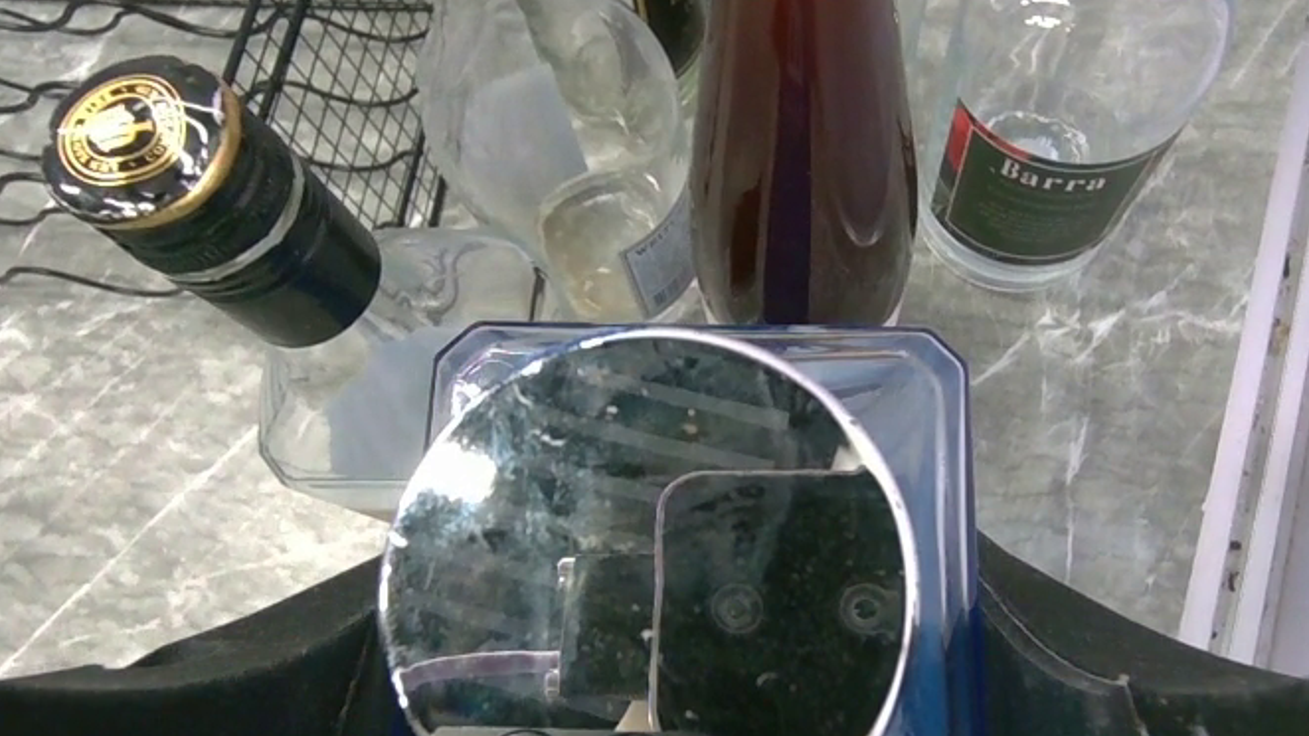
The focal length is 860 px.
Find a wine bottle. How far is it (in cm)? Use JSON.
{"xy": [1096, 12], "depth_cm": 27.7}
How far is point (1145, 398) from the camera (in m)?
0.387
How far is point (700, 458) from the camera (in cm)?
8.5
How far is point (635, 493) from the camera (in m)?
0.084
